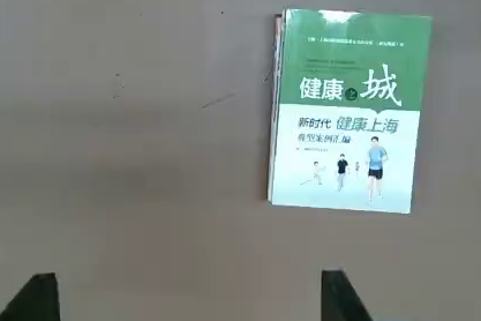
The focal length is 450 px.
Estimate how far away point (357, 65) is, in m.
0.533
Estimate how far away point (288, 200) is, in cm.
55.6
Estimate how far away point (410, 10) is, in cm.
56.6
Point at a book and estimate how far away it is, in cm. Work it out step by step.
Pixel: (348, 68)
Edges: (343, 208), (354, 12)
Apparent size = √((354 - 343)² + (208 - 12)²) = 196 px
Actual size ≈ 23.9 cm
Distance from the camera = focal length × actual size / apparent size = 450 × 23.9 / 196 = 54.9 cm
